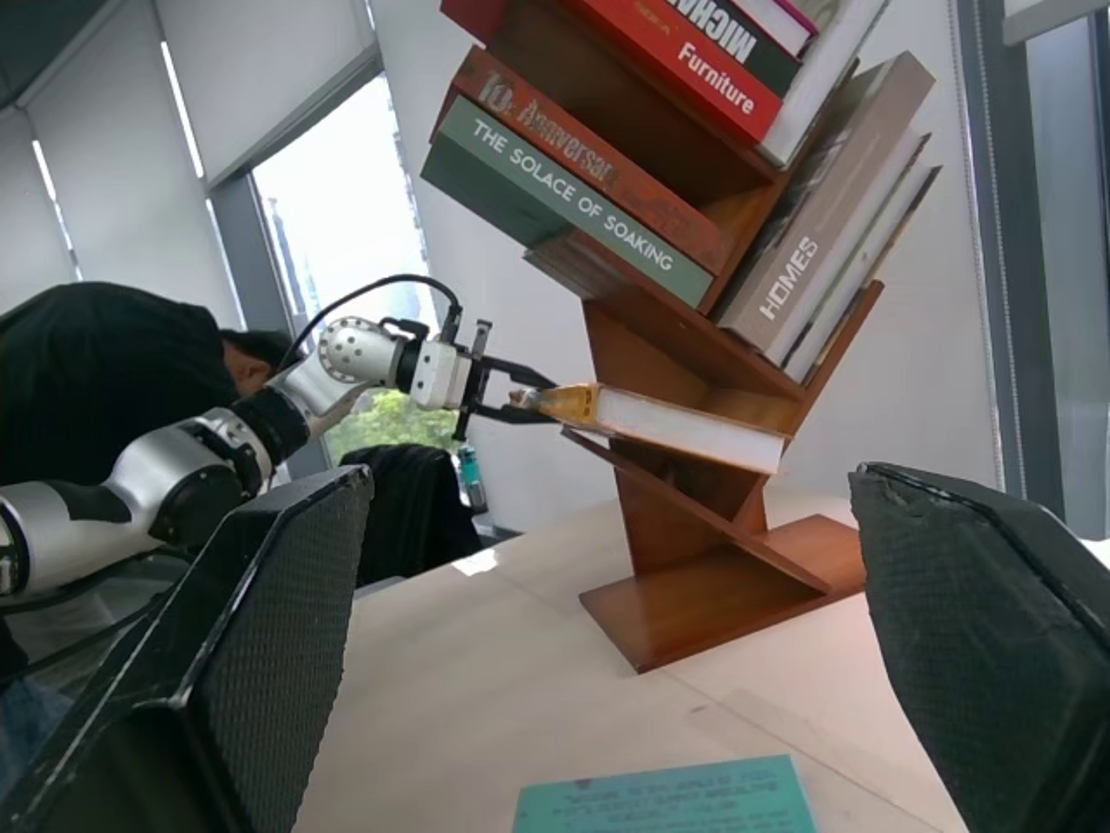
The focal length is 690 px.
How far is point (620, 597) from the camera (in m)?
0.588
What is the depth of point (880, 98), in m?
0.471
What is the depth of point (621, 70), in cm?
46.1
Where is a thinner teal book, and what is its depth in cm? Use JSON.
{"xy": [737, 797], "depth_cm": 32.7}
